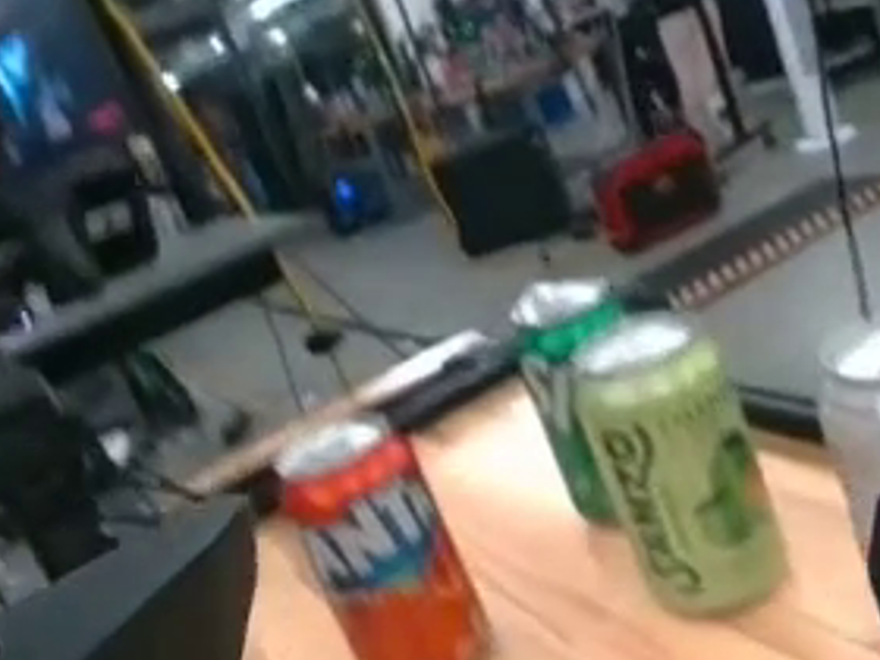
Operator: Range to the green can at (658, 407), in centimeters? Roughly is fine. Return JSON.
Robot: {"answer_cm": 41}
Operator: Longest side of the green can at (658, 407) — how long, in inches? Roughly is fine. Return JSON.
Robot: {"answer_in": 5}
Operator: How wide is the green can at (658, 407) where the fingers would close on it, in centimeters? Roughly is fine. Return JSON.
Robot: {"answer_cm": 6}
